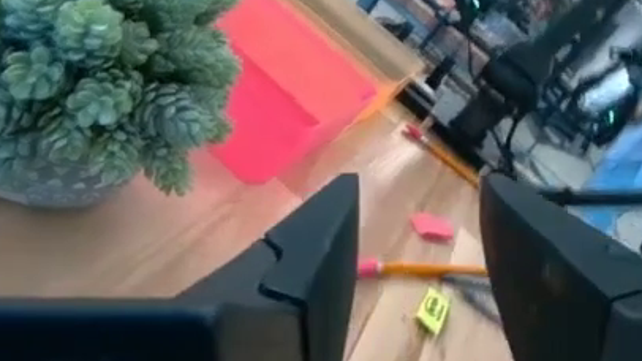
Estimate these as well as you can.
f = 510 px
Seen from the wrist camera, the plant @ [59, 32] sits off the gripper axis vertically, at 0.8 in up.
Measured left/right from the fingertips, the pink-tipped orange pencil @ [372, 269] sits 0.7 in left.
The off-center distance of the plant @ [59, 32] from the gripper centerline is 4.8 in left.
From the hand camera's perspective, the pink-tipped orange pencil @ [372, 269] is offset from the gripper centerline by 7.4 in down.
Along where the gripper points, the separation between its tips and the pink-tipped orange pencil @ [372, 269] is 8.8 in.
